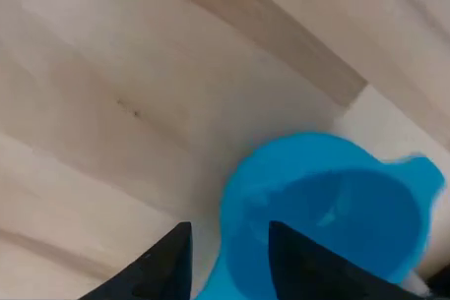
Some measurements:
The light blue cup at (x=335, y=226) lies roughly 2.2 in from the fingertips.
